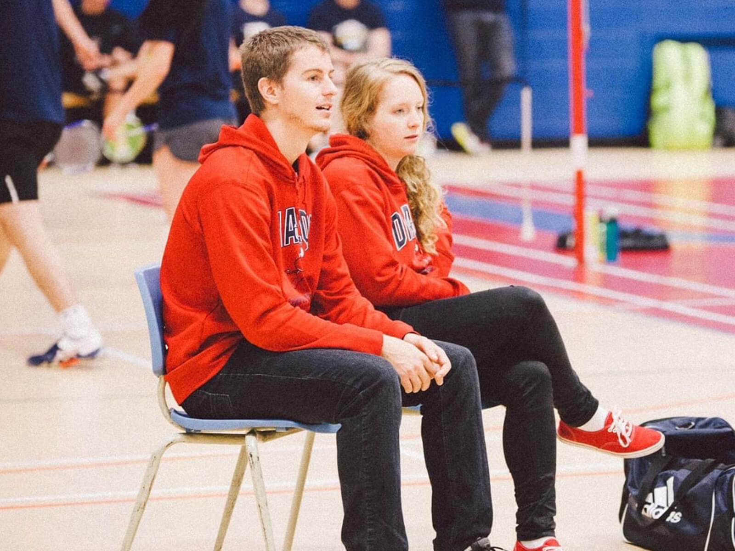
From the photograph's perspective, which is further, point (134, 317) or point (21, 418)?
point (134, 317)

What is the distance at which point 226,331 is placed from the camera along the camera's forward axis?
586 cm

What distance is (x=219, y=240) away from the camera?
18.4ft

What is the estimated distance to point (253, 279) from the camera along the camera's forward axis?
560 cm

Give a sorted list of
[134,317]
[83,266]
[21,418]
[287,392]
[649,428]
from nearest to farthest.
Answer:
1. [287,392]
2. [649,428]
3. [21,418]
4. [134,317]
5. [83,266]

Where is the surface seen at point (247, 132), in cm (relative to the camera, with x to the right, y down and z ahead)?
(-28, -34, 592)

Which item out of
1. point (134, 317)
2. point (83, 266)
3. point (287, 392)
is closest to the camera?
point (287, 392)

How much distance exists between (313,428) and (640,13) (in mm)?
25430

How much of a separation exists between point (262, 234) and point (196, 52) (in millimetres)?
6281

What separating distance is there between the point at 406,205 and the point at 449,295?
0.28m

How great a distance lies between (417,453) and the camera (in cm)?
834

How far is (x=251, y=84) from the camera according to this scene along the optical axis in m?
6.04

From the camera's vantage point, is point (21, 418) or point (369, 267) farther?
point (21, 418)

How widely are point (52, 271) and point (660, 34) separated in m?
20.8

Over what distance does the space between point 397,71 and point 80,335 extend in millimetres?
4326

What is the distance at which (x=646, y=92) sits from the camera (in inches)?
1219

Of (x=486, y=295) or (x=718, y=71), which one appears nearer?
(x=486, y=295)

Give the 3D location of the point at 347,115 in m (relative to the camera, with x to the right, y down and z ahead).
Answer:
(-0.06, -0.45, 6.97)

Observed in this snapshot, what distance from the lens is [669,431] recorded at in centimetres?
689

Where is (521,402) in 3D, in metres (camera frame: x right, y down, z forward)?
(0.39, 0.32, 6.25)

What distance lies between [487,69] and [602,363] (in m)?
19.4

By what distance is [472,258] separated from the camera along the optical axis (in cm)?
1612

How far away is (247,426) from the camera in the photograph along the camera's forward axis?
5.68 meters
